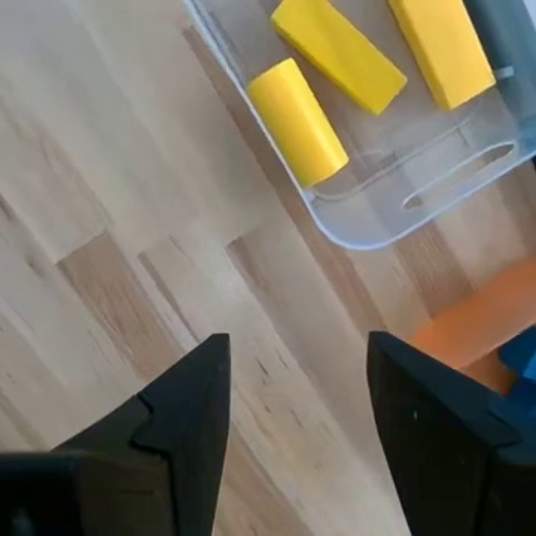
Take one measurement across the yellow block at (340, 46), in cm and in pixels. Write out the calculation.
True span ≈ 2.8 cm
Edges: (319, 69), (358, 28)
Span in the image = √((358 - 319)² + (69 - 28)²) = 57 px
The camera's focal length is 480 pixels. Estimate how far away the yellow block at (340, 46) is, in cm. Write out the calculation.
Distance = focal length · true span / span in the image = 480 · 2.8 / 57 = 23.6 cm
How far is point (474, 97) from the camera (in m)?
0.277
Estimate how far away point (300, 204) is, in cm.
28.8
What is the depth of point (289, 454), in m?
0.329
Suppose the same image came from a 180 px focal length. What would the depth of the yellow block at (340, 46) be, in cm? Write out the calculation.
Distance = focal length · true span / span in the image = 180 · 2.8 / 57 = 8.8 cm
